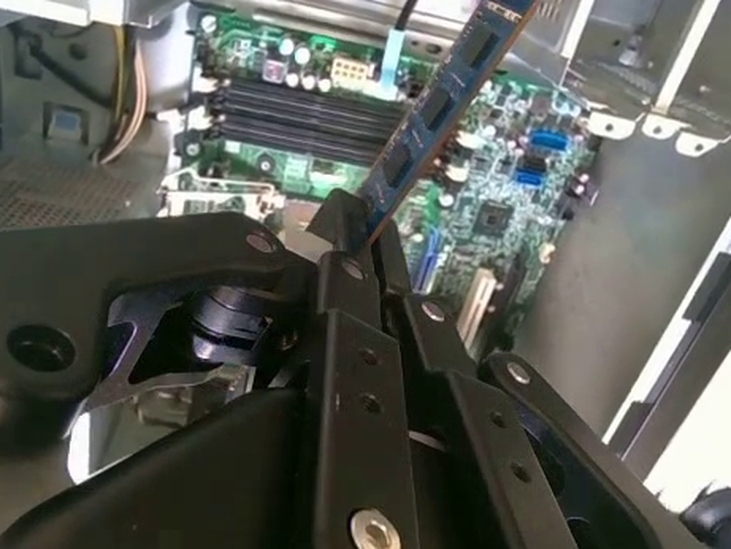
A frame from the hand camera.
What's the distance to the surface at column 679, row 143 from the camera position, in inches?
9.1 inches
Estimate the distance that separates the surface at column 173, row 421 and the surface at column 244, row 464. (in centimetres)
33.9 centimetres
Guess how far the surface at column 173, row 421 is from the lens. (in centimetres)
38.8 centimetres
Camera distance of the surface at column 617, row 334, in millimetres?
340 millimetres
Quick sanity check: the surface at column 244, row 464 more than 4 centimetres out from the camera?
Yep
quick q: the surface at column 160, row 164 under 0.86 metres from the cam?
Yep
